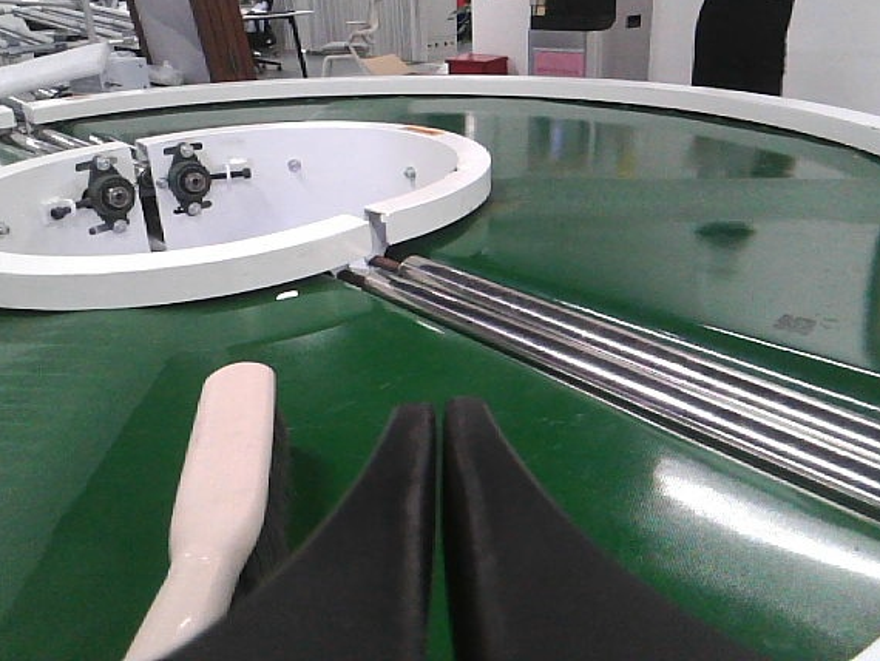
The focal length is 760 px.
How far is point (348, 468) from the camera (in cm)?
41.4
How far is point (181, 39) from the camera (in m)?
2.114
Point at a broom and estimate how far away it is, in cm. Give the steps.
Pixel: (224, 484)
Endpoints: (173, 506), (283, 538)
Size in pixels = sqrt((283 - 173)**2 + (538 - 506)**2) = 115 px
Actual size ~ 4.6 cm
Distance from the camera = focal length * actual size / size in pixels = 760 * 4.6 / 115 = 30.4 cm
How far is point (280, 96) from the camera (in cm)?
166.1
